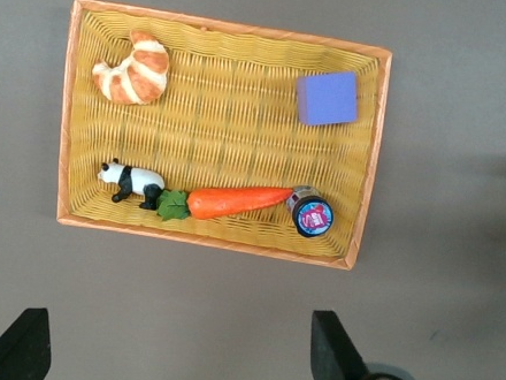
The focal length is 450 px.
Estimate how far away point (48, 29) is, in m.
0.606
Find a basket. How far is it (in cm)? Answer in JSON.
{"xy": [223, 128], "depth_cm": 61.7}
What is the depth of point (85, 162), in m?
0.606
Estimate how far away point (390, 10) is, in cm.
59.3
